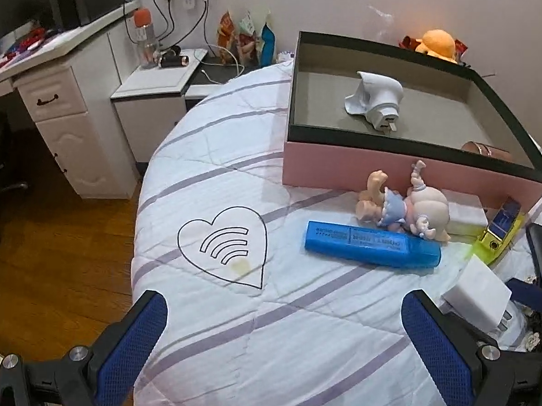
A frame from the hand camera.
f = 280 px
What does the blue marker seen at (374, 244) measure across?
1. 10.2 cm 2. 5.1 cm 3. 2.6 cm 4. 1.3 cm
3
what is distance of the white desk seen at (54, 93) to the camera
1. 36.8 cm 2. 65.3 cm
2
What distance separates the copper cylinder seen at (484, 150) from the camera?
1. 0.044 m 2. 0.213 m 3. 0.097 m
2
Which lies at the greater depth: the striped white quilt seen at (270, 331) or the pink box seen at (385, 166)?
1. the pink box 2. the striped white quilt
1
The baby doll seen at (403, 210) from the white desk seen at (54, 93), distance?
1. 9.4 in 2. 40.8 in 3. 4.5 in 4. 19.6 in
2
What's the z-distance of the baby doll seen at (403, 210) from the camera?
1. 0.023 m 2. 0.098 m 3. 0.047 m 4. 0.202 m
4
